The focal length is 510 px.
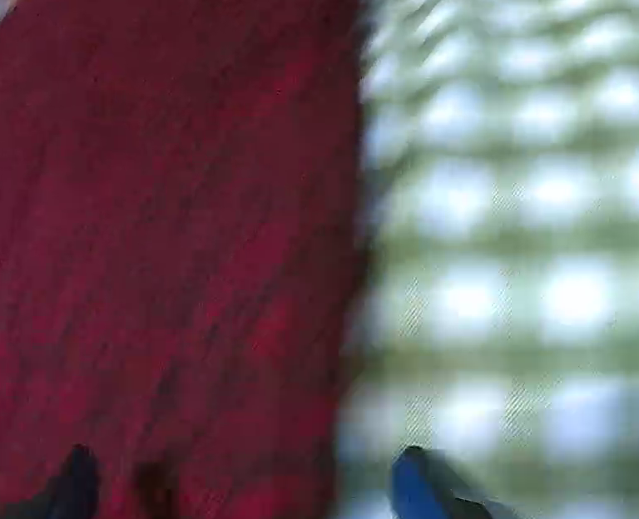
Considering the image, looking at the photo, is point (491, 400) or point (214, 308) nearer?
point (491, 400)

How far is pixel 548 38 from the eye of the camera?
0.144 meters

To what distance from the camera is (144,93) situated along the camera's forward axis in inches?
8.16

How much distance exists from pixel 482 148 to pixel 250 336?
0.260 ft

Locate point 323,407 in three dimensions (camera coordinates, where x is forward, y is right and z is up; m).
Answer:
(0.113, 0.001, -0.033)

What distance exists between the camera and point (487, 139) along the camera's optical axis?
0.434ft

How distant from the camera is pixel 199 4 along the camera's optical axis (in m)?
0.226

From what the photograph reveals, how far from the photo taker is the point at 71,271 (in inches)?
6.74

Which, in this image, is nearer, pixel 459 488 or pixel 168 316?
pixel 459 488

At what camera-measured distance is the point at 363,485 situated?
0.101 meters

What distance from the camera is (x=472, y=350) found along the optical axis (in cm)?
10.6

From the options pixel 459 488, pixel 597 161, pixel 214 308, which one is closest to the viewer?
pixel 459 488

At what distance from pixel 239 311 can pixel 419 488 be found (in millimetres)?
67

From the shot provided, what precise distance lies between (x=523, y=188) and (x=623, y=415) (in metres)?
0.059

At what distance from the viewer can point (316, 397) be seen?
0.377ft

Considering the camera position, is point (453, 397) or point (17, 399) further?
point (17, 399)

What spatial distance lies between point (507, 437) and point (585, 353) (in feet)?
0.078

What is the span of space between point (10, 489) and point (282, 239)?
12.0 cm

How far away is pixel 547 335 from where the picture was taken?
101 mm

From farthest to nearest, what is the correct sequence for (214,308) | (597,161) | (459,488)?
1. (214,308)
2. (597,161)
3. (459,488)

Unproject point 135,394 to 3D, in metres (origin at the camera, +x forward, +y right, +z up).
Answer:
(0.134, -0.051, -0.037)

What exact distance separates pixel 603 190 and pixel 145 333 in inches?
5.15

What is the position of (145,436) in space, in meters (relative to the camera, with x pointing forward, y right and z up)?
(0.125, -0.046, -0.047)
